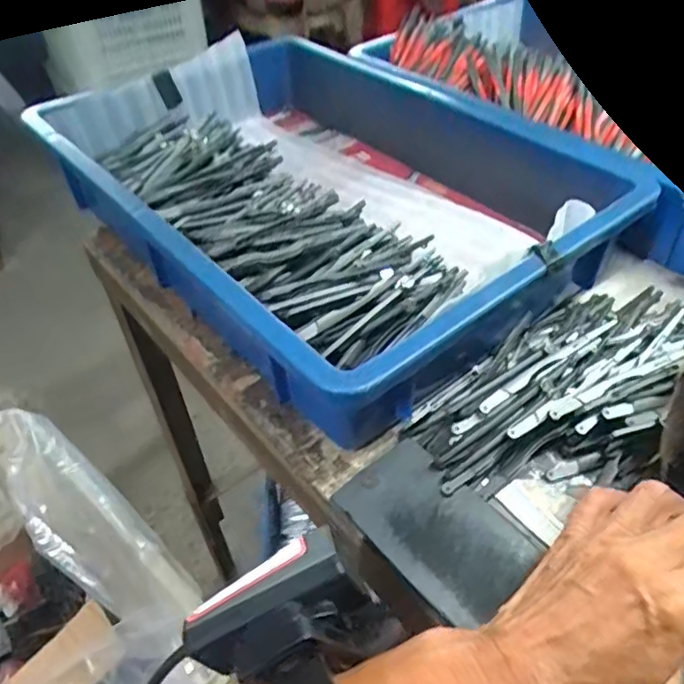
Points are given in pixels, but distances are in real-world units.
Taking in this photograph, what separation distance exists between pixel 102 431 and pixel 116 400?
0.260 meters

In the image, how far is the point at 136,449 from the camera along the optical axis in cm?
107.4

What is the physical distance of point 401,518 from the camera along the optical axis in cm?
31.5

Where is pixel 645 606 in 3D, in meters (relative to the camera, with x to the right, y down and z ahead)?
(0.100, 0.087, 0.202)

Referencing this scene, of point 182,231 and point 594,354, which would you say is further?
point 182,231

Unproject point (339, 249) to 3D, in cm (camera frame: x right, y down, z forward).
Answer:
(-0.1, -5.6, 37.7)

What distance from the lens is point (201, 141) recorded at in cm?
46.2

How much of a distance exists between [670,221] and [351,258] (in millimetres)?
232

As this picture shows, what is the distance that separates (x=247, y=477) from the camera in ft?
2.641

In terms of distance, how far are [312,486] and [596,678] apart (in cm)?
17.7

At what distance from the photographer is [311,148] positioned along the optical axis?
1.992 ft

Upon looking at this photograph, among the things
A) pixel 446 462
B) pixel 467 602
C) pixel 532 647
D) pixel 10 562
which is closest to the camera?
pixel 532 647

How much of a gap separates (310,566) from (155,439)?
905 millimetres

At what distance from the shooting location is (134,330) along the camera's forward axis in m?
0.577

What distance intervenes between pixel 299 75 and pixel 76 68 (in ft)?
2.015

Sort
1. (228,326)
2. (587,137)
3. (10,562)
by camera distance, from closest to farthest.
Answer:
(228,326) → (587,137) → (10,562)

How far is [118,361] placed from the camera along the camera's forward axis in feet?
4.062

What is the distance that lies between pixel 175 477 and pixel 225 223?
0.766 metres

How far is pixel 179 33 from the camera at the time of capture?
4.721ft

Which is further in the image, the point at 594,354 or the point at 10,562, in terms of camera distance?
the point at 10,562

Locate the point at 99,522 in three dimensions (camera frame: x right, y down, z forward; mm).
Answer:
(-260, 194, 663)

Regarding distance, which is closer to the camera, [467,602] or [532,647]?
[532,647]

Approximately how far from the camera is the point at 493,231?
47.5 centimetres
